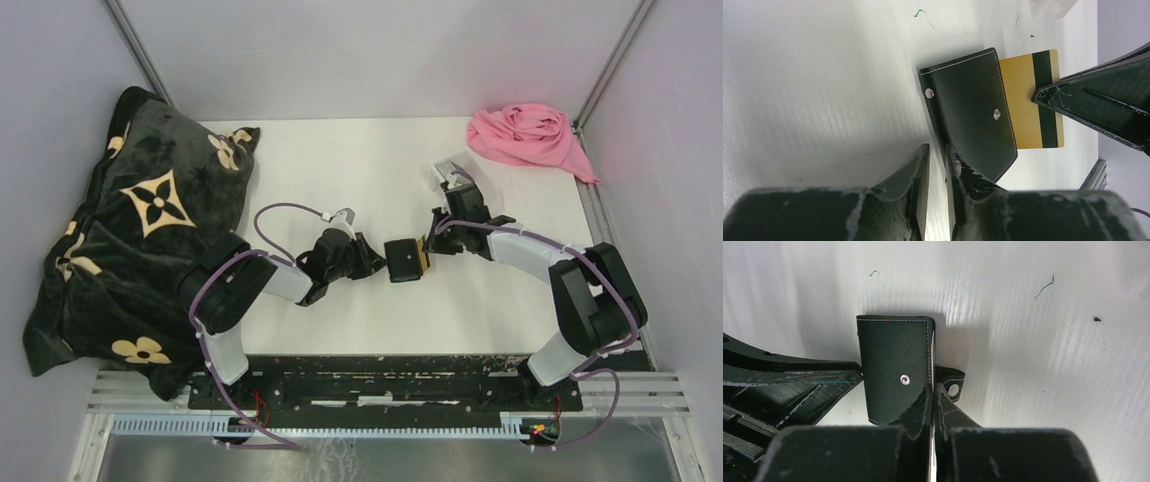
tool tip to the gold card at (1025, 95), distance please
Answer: 3.6 inches
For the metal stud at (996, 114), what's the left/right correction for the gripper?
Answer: Right 1.9 inches
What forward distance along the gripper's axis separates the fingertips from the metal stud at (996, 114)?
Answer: 1.4 inches
